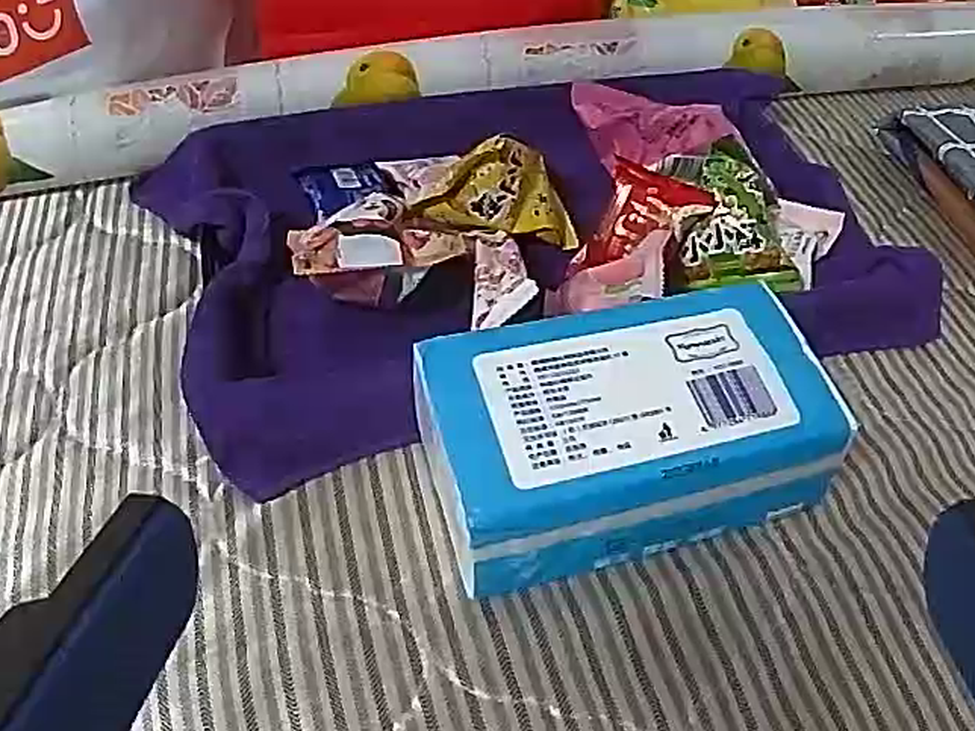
From the viewpoint of the camera, is the purple cloth at (294,380) to the right or left of the blue box at (615,435)?
left
Suppose the fingers open to 10 inches. Is the blue box at (615,435) too wide to slip between them?
no
